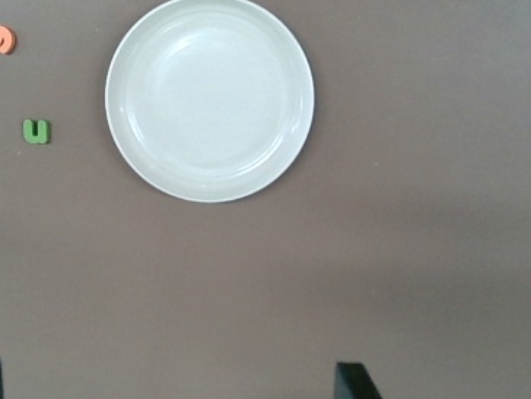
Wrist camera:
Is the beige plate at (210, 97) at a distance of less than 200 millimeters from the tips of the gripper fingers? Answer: no
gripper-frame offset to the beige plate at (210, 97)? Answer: right by 15 millimeters, then up by 84 millimeters, then forward by 404 millimeters
